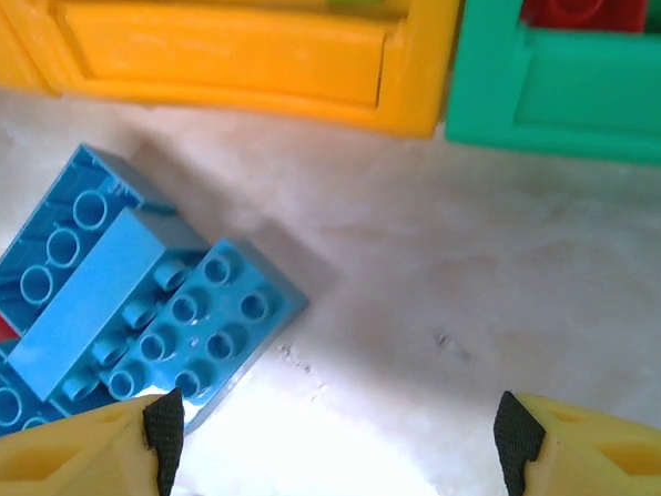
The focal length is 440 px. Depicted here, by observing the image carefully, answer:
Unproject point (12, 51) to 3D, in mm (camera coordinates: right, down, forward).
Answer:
(-93, -58, 128)

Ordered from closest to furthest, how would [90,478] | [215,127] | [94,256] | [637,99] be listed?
[90,478]
[637,99]
[94,256]
[215,127]

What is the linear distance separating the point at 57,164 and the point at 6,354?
2.92 inches

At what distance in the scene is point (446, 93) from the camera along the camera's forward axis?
0.349 ft

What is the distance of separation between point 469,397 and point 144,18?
0.474 feet

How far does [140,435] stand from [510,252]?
0.370ft

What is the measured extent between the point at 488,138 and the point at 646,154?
3.6 cm

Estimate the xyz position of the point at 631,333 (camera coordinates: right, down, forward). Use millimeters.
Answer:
(90, 26, 128)

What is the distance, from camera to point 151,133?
165 mm

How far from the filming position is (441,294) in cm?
14.0

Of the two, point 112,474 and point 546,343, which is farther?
point 546,343

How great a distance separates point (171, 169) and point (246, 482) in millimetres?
116

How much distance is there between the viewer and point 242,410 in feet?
0.500

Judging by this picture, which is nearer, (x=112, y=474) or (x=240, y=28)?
(x=112, y=474)

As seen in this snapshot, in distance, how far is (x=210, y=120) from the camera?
0.524 ft

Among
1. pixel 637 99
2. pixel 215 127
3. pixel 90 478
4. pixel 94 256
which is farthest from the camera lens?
pixel 215 127

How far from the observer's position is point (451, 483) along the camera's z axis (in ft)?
0.449

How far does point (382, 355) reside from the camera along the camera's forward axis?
0.143m

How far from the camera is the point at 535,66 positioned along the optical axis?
9.4cm

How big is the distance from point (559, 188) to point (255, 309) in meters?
0.101

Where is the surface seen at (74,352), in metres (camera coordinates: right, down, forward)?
(-0.078, 0.032, 0.132)

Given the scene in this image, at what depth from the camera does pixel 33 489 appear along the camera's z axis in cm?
5.7

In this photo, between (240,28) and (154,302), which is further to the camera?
(154,302)
